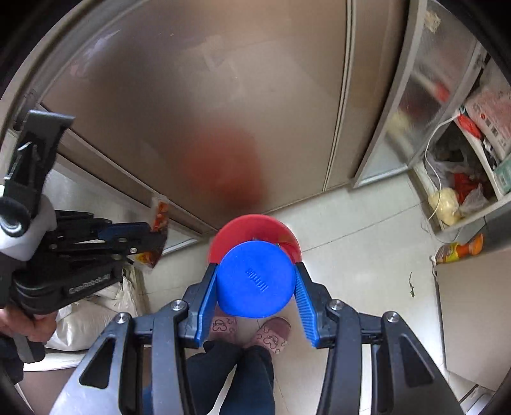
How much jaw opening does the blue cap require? around 1.6 inches
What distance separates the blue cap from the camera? around 3.8 inches
